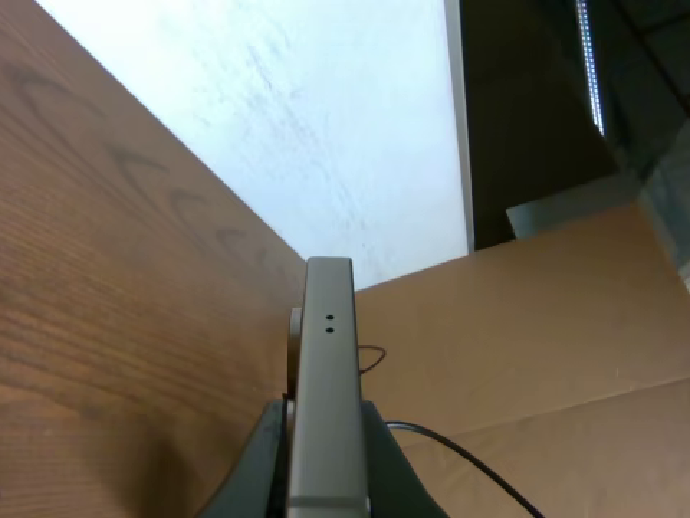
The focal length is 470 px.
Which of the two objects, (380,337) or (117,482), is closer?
(117,482)

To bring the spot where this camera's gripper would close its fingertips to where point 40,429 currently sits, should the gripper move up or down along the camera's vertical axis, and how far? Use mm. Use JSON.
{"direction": "down", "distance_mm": 73}

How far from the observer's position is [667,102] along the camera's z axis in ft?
9.003

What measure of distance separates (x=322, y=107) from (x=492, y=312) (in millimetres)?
715

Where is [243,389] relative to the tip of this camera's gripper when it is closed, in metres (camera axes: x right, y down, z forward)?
(-0.122, 0.127, 0.479)

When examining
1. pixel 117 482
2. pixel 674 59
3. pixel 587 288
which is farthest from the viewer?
pixel 674 59

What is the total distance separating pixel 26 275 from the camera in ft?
1.016

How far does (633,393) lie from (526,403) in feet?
0.699

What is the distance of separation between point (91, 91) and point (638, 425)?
1119 millimetres

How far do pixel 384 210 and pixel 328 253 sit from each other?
0.192 metres

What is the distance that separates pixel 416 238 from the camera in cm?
104.1

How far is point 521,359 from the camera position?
3.504 ft

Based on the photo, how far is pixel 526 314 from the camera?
3.595 ft

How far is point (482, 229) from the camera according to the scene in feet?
3.764

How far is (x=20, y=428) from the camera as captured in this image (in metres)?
0.274

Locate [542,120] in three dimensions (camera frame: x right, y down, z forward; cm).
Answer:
(37.9, -26.6, 90.3)

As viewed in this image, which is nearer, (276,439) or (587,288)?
(276,439)

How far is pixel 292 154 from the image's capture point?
0.688 m

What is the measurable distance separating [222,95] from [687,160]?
10.196 feet

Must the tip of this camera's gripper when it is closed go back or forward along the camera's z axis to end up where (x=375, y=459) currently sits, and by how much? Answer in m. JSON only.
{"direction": "back", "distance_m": 0.026}

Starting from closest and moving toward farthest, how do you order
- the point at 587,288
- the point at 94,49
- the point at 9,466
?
the point at 9,466
the point at 94,49
the point at 587,288

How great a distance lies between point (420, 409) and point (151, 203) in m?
0.818

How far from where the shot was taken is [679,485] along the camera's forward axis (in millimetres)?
915

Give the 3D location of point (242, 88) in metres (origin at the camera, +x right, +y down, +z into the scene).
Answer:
(-0.122, -0.201, 0.550)

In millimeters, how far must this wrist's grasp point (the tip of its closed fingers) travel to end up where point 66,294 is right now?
319

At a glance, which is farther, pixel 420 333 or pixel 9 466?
pixel 420 333

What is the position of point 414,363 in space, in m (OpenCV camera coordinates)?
(0.167, 0.251, 1.131)
